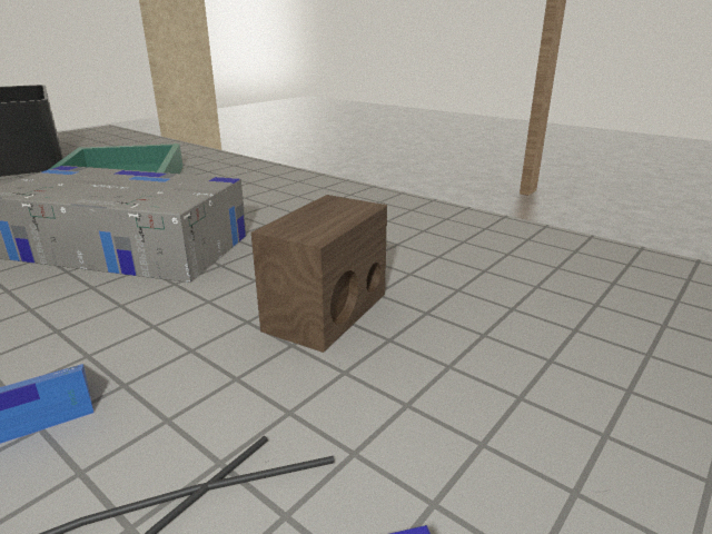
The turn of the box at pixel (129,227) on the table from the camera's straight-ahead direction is 76°.
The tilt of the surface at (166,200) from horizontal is 0°.
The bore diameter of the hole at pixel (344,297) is 1.3 inches.
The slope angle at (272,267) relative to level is 90°.
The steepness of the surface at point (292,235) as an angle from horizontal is 1°.
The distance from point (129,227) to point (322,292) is 6.7 inches.
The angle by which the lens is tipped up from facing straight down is 65°.
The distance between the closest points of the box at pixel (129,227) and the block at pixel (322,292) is 3.3 inches.
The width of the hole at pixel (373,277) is 0.8 inches.
